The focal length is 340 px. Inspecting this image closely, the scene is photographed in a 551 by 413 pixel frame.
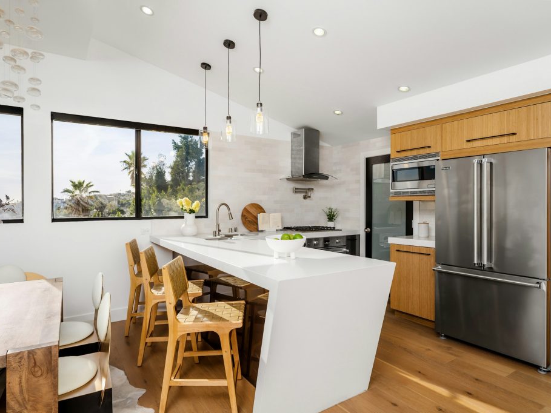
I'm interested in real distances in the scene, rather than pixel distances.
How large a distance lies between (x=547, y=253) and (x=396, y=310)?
65.4 inches

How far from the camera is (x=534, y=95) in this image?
8.65 feet

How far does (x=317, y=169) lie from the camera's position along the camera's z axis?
498 cm

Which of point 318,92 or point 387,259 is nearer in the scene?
point 318,92

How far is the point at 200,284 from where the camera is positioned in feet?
9.29

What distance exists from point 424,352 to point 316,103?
9.34 feet

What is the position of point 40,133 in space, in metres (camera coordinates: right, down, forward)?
(-2.30, -0.71, 3.26)

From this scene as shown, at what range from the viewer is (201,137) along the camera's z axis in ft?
13.9

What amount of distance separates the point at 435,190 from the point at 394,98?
107cm

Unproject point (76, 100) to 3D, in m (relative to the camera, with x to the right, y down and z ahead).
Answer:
(-2.06, -1.10, 3.44)

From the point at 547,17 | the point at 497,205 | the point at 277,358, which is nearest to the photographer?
the point at 277,358

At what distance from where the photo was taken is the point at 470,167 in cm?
297

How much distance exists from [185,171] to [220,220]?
0.77 meters

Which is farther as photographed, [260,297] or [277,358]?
[260,297]

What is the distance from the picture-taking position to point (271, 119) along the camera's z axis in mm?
4832

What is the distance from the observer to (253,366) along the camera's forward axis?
7.69 feet

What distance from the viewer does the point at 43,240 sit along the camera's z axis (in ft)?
10.8

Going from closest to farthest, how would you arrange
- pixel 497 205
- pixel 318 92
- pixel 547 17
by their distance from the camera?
pixel 547 17, pixel 497 205, pixel 318 92

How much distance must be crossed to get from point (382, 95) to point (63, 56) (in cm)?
328

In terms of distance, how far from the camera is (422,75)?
310cm

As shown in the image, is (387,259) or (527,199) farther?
(387,259)

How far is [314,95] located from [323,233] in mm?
1704

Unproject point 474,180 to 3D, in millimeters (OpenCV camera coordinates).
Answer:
(1685, -224, 2930)
